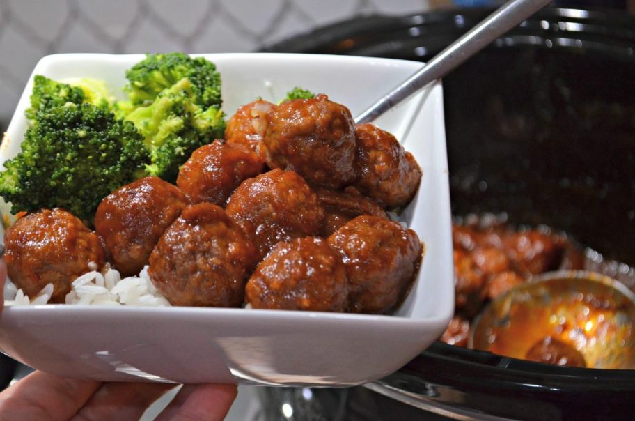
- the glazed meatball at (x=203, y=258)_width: 1.2 inches
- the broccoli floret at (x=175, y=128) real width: 1.3 inches
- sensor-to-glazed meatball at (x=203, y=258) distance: 11.0 inches
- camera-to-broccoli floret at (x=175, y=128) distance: 12.8 inches
